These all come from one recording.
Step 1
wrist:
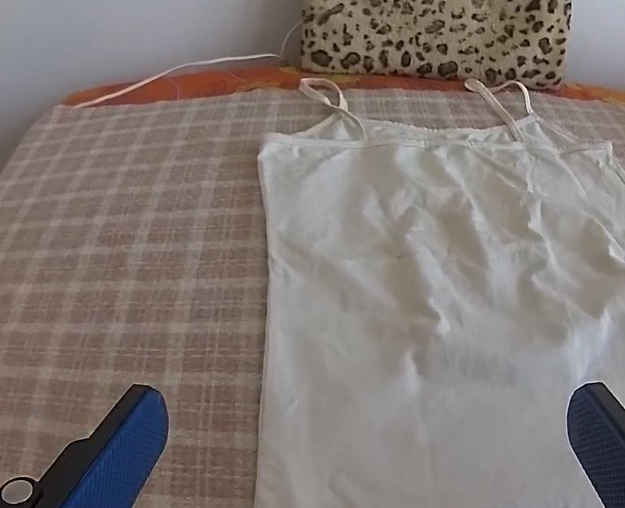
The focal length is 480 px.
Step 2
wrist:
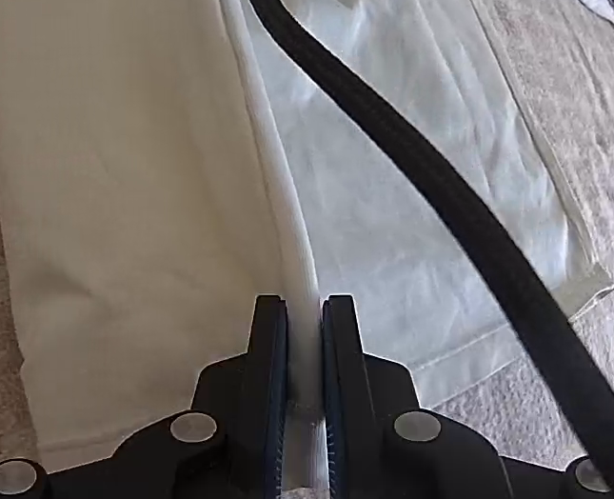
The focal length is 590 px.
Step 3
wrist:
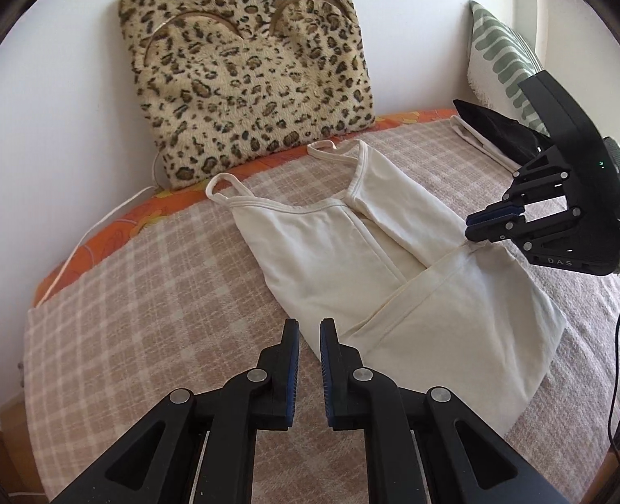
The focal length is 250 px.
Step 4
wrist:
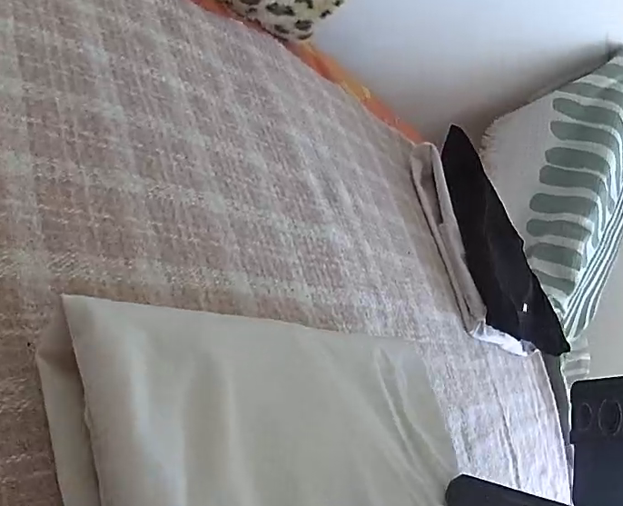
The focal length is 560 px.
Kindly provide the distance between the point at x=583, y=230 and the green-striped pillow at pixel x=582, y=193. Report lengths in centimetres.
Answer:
6.0 cm.
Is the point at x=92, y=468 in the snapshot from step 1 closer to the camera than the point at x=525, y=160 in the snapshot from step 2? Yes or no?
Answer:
Yes.
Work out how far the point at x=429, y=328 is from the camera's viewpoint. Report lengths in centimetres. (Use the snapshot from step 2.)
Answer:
20.5 cm.
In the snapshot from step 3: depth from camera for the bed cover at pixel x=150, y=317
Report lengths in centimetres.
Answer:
19.3 cm.
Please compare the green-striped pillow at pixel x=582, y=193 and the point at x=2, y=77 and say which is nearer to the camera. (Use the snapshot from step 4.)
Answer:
The point at x=2, y=77.
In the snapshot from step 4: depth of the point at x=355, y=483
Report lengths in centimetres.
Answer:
18.4 cm.
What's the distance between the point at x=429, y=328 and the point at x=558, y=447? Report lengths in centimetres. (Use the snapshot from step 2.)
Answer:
10.4 cm.
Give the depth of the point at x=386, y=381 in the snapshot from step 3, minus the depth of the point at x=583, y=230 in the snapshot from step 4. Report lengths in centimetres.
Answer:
-78.5 cm.
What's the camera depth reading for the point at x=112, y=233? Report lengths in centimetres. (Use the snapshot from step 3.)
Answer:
29.3 cm.
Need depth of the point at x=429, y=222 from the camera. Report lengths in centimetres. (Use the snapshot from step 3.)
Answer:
22.6 cm.
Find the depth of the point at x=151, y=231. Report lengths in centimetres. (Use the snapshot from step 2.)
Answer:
13.3 cm.
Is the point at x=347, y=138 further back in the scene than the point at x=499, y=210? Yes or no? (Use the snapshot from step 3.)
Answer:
Yes.
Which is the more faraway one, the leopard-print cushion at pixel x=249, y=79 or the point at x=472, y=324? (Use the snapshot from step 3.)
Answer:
The leopard-print cushion at pixel x=249, y=79.
